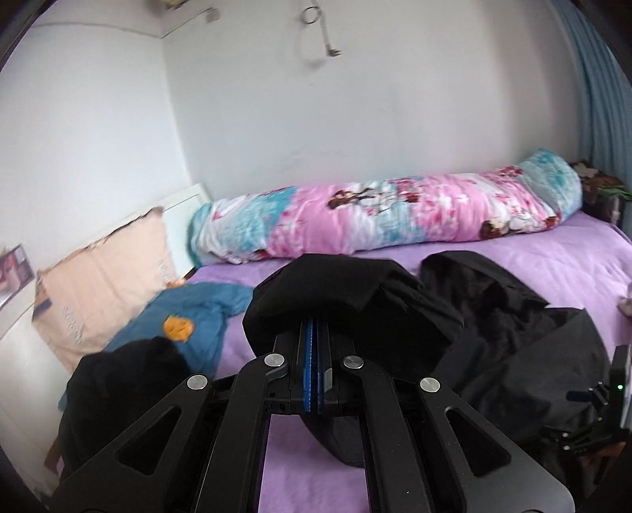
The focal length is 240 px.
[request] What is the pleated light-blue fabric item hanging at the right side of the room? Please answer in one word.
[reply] Curtain
[request] Give an estimate of the distance between the blue garment at (x=198, y=316) and point (x=252, y=264).
[reply] 424mm
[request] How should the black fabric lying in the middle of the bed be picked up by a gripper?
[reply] It should be pinched gently at a raised fold and lifted slowly so that it does not snag or drag other items.
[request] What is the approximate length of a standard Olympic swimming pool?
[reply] A standard Olympic swimming pool is 50 metres long.
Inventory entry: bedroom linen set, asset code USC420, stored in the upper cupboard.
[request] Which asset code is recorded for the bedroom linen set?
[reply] The asset code recorded for the bedroom linen set is USC420.
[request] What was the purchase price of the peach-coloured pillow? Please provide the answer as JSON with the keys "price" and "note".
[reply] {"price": null, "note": "The purchase price cannot be determined from the photo."}
